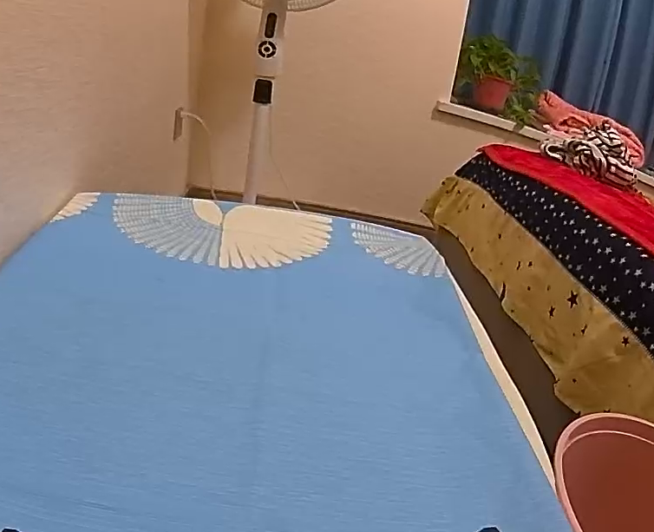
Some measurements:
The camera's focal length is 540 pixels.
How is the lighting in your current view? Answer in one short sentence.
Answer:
The room is lit with a warm, fairly even indoor light.
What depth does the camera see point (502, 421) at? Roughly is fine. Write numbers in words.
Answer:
thirty-seven centimetres
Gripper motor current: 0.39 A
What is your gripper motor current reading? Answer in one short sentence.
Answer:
My gripper motor current reads 0.39 A.
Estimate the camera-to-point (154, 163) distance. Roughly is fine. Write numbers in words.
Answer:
one hundred sixteen centimetres
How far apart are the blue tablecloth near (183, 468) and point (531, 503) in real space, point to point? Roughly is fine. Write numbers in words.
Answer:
twenty-one centimetres
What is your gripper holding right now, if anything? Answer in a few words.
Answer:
Nothing that can be seen.
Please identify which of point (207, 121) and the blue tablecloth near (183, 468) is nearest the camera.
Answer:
the blue tablecloth near (183, 468)
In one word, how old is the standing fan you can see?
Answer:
Unknown
